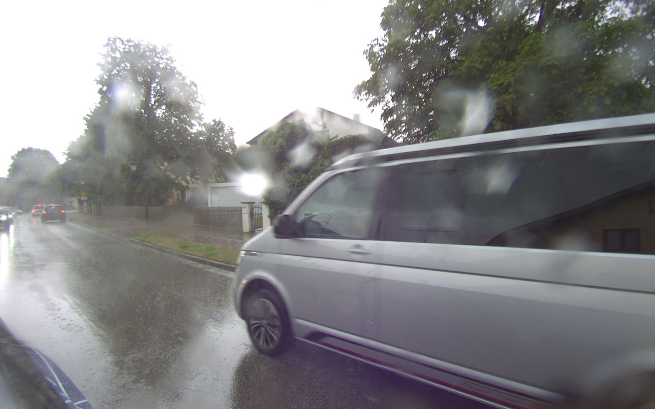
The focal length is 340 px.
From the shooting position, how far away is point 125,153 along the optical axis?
28.5 meters

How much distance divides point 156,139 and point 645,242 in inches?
1286

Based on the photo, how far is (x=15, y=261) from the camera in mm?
9793

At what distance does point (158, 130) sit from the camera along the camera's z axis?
94.6ft

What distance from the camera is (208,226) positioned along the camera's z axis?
58.4 ft

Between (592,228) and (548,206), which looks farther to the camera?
(548,206)

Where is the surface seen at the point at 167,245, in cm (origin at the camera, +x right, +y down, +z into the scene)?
(-552, 148, 1214)

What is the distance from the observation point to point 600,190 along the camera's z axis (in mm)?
1750

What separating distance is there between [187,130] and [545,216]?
31.2 m

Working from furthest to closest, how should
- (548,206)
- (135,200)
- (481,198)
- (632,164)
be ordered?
1. (135,200)
2. (481,198)
3. (548,206)
4. (632,164)

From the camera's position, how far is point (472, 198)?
85.9 inches

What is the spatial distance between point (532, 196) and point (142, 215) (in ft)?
94.5

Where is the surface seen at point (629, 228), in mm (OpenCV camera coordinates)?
(1403, 111, 1556)

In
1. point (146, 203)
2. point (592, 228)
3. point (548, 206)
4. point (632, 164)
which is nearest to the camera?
point (632, 164)

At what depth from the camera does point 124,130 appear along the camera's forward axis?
2727 cm

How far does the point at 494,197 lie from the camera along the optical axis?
2078 millimetres

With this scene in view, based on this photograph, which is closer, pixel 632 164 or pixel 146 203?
pixel 632 164

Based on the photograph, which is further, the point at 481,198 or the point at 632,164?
the point at 481,198

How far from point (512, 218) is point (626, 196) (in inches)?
20.1

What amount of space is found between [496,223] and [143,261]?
30.8 feet

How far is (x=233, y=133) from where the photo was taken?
32777 millimetres

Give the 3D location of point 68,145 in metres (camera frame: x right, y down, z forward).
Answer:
(-40.12, -8.94, 53.72)

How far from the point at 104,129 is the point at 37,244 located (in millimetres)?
17851
